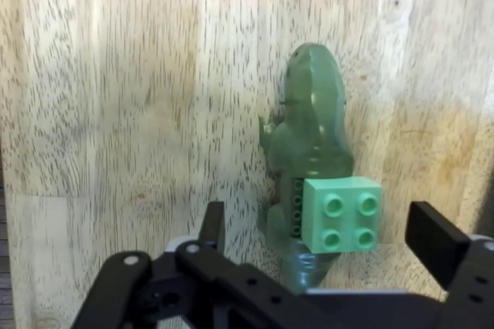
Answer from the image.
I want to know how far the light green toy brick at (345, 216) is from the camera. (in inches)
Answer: Roughly 6.1 inches from the viewpoint.
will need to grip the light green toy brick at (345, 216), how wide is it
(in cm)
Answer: 3.6 centimeters, roughly.
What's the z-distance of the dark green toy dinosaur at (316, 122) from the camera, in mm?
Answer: Depth: 166 millimeters.
